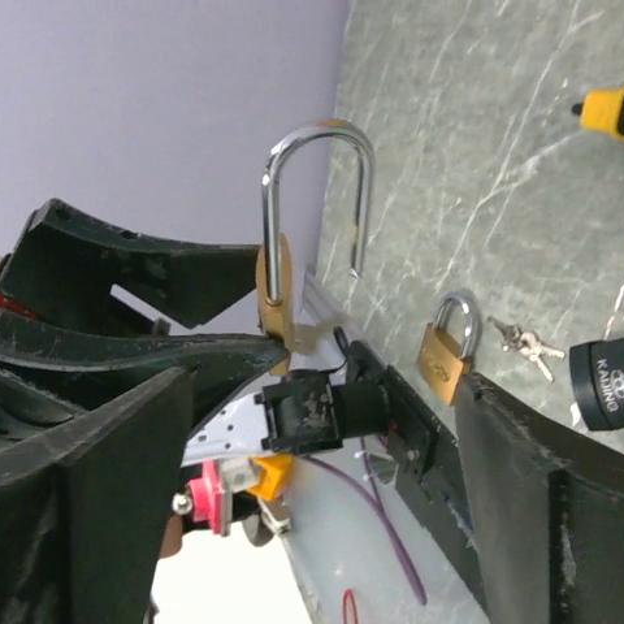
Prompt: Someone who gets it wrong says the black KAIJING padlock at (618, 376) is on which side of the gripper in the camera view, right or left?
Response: Left

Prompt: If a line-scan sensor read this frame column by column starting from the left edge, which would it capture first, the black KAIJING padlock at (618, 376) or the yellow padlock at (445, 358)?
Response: The yellow padlock

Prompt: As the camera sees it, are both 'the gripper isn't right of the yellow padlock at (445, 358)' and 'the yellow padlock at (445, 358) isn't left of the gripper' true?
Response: Yes

